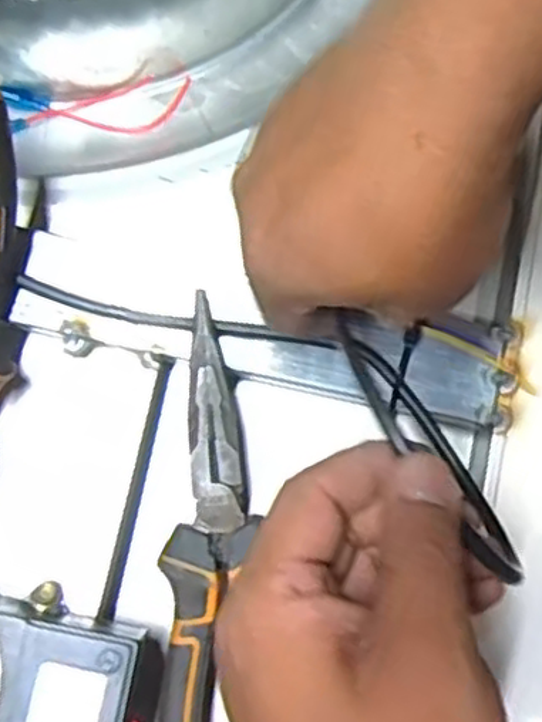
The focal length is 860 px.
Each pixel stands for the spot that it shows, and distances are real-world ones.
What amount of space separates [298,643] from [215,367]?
131mm

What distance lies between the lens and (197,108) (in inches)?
16.90

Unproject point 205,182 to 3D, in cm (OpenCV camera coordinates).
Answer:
(-2.8, -7.8, 37.1)

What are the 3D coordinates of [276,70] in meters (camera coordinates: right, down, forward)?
(0.003, -0.149, 0.435)

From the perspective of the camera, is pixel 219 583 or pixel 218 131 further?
pixel 218 131

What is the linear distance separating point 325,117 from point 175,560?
0.567 feet

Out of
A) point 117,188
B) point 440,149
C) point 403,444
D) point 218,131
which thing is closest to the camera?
point 440,149

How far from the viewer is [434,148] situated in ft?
0.685

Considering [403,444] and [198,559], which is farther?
[198,559]

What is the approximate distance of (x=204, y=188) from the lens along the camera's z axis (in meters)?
0.370

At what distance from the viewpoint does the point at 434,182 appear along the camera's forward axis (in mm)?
216

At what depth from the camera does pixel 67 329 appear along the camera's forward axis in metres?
0.342

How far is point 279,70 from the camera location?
1.427ft

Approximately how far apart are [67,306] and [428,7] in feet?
0.644

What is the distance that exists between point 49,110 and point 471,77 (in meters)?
0.287

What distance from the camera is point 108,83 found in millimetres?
423

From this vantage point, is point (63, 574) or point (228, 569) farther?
point (63, 574)

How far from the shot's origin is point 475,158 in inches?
8.40

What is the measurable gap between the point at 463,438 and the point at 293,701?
0.165m

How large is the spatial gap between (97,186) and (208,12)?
107 millimetres

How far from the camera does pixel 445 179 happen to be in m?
0.216

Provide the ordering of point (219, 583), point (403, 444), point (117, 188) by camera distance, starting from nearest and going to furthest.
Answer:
point (403, 444), point (219, 583), point (117, 188)

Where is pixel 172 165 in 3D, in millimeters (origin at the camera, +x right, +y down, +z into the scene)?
(-43, -86, 373)
